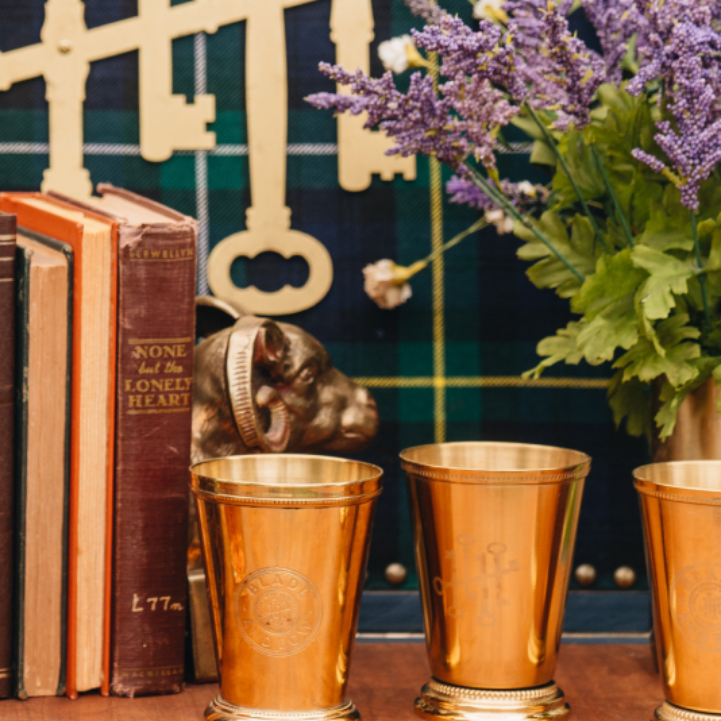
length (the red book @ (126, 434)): 21.0 cm
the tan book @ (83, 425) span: 20.0 cm
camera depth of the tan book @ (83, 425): 94.3 cm
